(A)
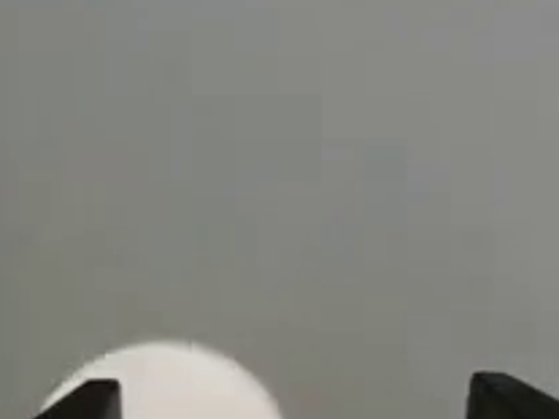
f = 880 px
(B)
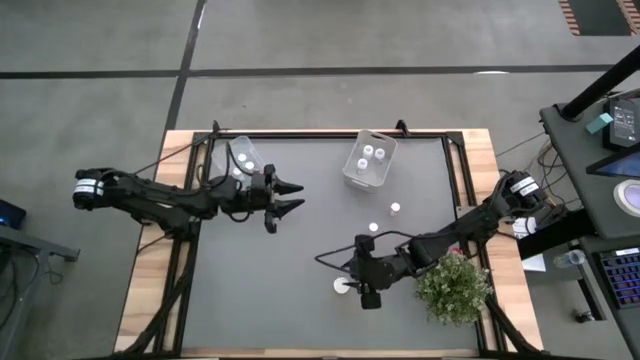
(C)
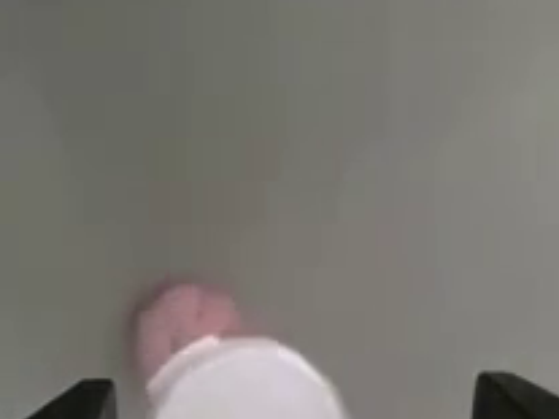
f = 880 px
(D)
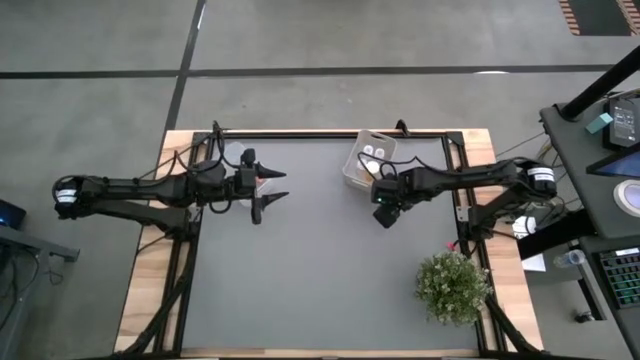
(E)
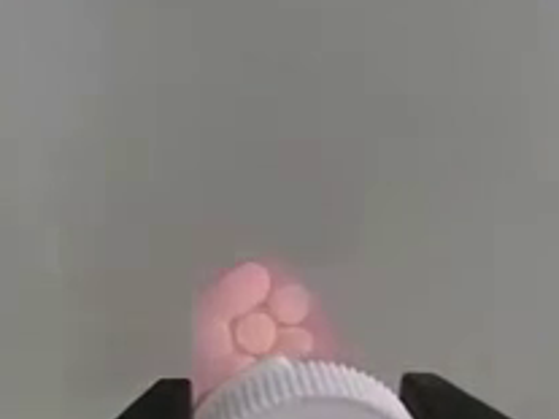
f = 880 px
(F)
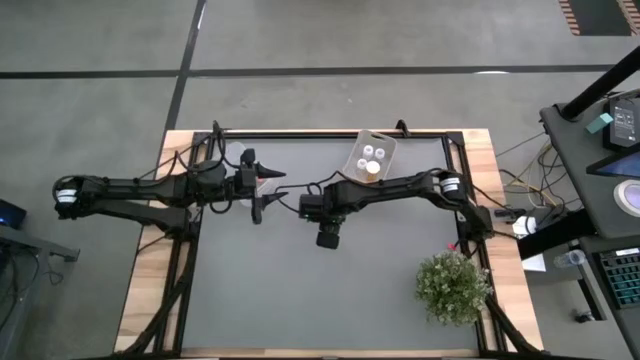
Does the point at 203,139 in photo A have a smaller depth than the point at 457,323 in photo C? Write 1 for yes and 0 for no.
0
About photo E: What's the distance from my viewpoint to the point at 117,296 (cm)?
15.6
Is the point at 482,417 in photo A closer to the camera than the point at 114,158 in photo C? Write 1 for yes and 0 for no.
1
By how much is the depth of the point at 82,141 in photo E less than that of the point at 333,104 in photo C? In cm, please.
2.3
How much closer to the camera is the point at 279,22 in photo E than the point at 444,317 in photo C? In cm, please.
2.7
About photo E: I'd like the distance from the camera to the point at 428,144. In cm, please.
16.2
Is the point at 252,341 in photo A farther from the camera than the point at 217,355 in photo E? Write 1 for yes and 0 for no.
1
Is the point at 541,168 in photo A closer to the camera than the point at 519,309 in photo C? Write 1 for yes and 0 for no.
0
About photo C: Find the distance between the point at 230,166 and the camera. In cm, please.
17.2
